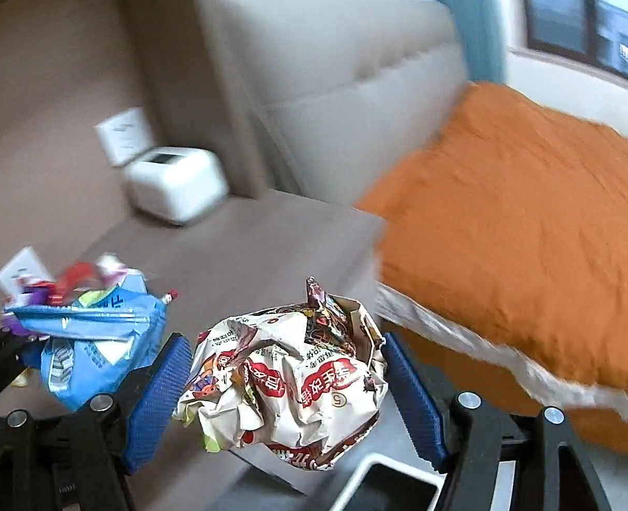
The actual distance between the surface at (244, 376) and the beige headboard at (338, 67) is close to 73.3 centimetres.
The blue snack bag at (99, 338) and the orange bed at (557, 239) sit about 95.3 centimetres from each other.
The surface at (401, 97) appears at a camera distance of 89.0 centimetres.
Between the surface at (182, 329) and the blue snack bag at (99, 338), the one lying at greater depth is the surface at (182, 329).
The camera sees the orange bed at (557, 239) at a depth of 68.2 centimetres.
